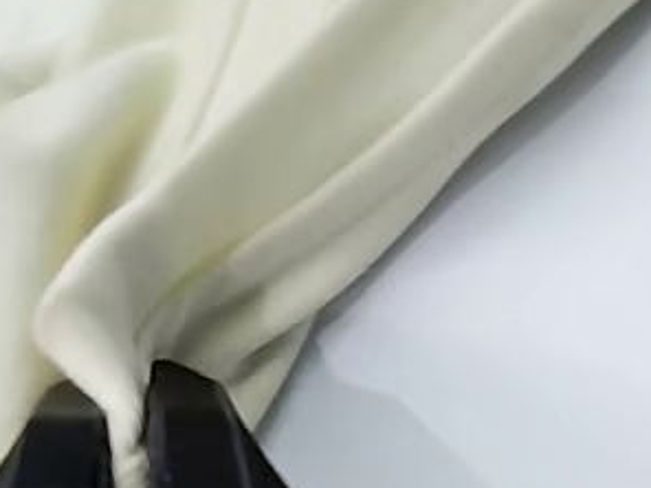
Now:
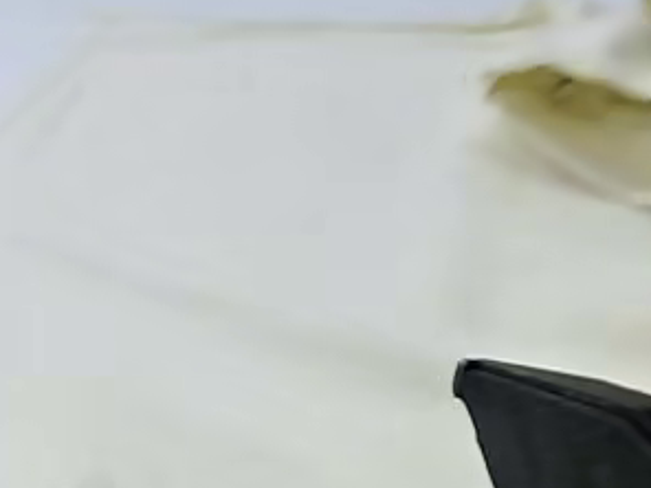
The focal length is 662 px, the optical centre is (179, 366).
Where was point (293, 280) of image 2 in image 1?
out of view
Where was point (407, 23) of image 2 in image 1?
out of view
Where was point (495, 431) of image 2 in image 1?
on the gripper
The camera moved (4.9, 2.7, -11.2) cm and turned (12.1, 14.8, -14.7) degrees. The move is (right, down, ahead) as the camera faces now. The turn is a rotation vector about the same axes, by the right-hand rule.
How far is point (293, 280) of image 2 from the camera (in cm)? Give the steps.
In image 1: out of view, so can't triangulate
Depth by eye ≈ 20.8 cm
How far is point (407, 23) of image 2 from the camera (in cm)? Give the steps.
In image 1: out of view, so can't triangulate
Depth by eye ≈ 28.6 cm
